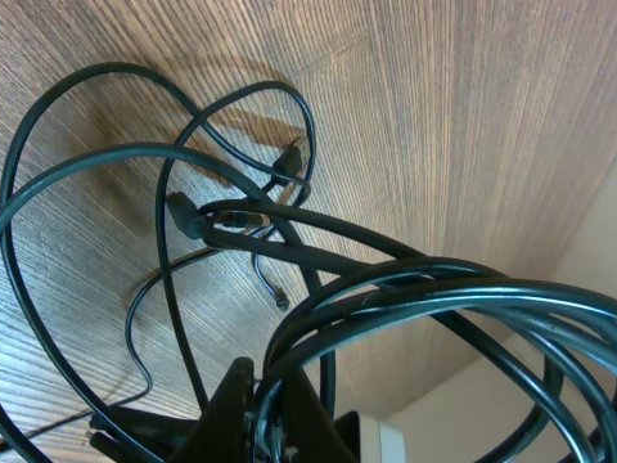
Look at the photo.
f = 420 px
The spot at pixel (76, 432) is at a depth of 12 in.
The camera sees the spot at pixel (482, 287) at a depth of 4 in.
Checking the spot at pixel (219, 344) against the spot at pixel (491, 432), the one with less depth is the spot at pixel (219, 344).
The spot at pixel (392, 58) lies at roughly 8 in from the camera.
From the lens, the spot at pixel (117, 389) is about 12 in away.
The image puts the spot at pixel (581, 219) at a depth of 23 in.
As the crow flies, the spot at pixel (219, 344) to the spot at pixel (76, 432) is 5 in.
